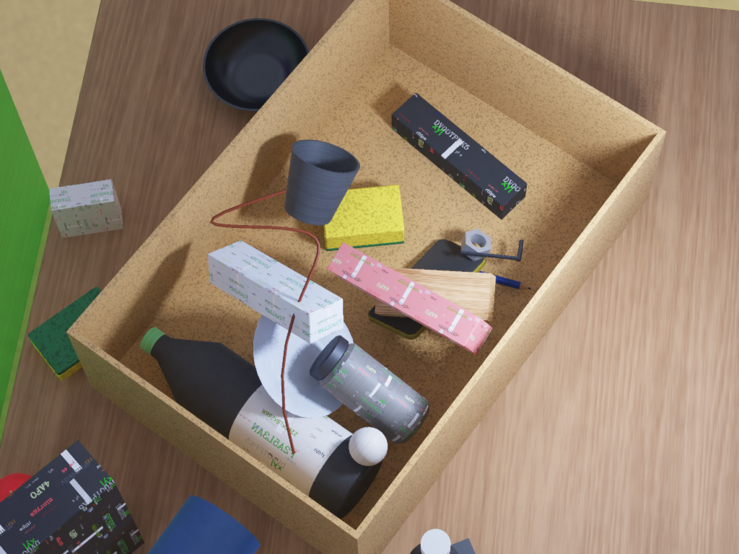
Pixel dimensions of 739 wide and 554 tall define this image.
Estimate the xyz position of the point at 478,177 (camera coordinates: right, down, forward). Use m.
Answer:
(0.133, -0.122, 2.146)

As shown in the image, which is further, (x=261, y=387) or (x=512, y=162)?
(x=512, y=162)

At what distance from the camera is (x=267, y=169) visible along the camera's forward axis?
215.5 centimetres

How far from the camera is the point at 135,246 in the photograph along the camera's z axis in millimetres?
2161

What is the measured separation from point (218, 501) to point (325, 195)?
1.242 feet

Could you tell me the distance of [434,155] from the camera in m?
2.175

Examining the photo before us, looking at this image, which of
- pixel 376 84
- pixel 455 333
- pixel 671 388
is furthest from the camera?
pixel 376 84

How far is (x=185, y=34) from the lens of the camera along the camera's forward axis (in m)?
2.287

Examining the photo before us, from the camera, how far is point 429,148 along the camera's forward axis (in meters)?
2.172

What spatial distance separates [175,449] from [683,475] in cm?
59.2

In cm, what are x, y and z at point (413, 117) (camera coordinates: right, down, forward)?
(5.4, -19.9, 218.2)

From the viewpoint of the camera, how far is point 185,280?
213.1cm

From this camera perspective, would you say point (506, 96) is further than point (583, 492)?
Yes

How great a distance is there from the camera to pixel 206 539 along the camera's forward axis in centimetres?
133.6

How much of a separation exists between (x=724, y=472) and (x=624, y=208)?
329 millimetres

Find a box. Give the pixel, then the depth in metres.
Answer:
(410, 298), 1.971 metres

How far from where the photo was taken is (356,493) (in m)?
1.983

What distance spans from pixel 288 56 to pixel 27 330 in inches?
19.23
